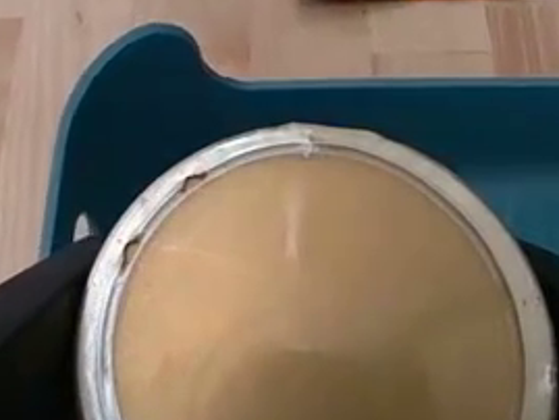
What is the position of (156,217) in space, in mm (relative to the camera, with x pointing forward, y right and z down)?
(87, -16, 1)

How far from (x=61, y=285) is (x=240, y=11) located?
0.669 feet

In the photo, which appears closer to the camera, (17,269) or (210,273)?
(210,273)

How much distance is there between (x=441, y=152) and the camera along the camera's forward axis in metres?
0.227

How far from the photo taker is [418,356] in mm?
82

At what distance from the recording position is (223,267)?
8.5cm

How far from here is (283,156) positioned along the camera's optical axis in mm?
91

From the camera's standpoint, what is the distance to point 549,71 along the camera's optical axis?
10.27 inches

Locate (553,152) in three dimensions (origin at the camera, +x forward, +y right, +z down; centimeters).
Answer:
(22.8, 9.0, -1.9)

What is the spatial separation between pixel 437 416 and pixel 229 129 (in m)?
0.143

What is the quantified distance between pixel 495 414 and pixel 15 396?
0.053 m

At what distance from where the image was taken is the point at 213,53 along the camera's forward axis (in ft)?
0.853

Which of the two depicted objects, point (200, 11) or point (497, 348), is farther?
point (200, 11)

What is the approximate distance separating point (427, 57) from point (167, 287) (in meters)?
0.203

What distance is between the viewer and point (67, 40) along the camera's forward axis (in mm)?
260

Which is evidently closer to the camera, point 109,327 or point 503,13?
point 109,327

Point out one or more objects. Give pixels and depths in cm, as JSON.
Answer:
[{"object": "cream-topped jar", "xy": [314, 333], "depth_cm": 8.3}]

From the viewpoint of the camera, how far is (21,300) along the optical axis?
0.260 feet
